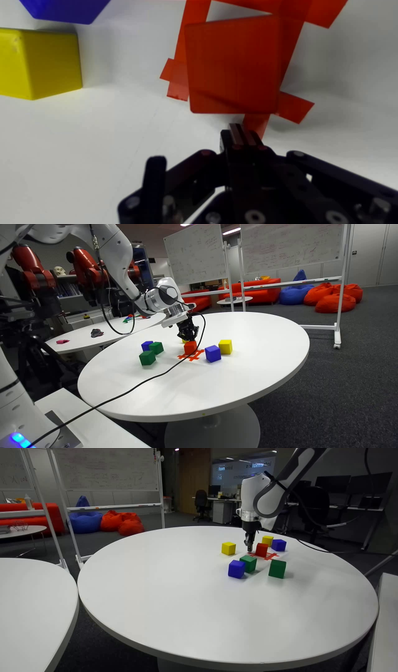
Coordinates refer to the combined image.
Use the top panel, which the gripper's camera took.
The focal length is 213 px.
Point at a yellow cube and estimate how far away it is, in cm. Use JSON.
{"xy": [47, 62], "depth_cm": 16.2}
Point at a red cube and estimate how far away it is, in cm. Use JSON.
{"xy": [233, 65], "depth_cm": 11.0}
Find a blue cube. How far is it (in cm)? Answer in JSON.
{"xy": [66, 9], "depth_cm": 14.6}
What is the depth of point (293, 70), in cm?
15.0
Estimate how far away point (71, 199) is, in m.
0.251
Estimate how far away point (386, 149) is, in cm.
14.8
